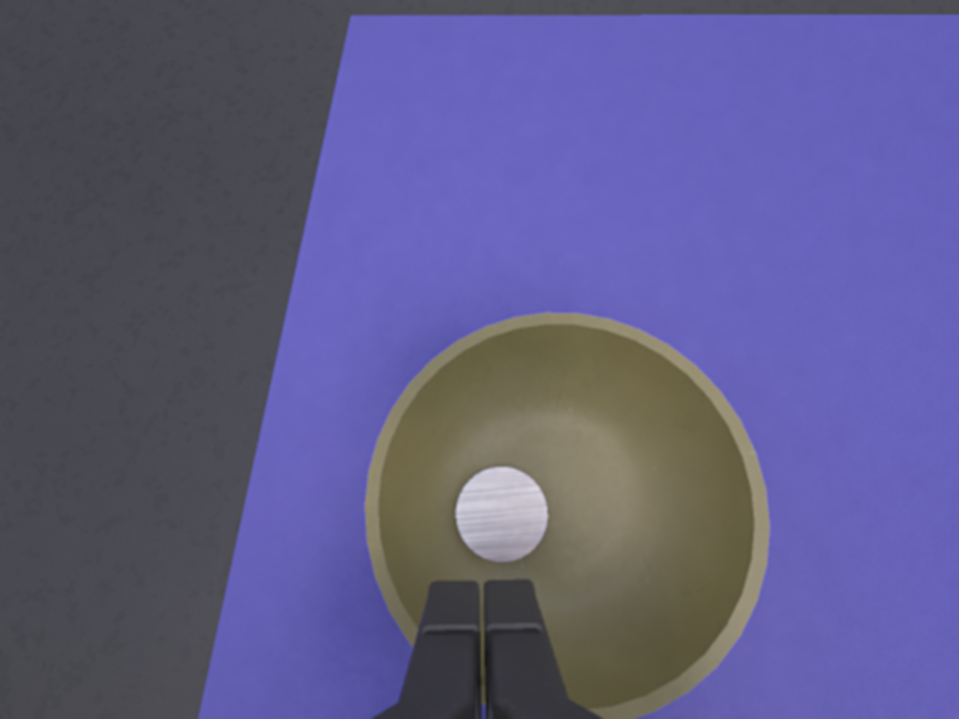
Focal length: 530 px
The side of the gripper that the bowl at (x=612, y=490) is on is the right.
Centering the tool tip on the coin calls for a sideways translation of 6 mm right.
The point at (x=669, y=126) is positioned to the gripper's right.
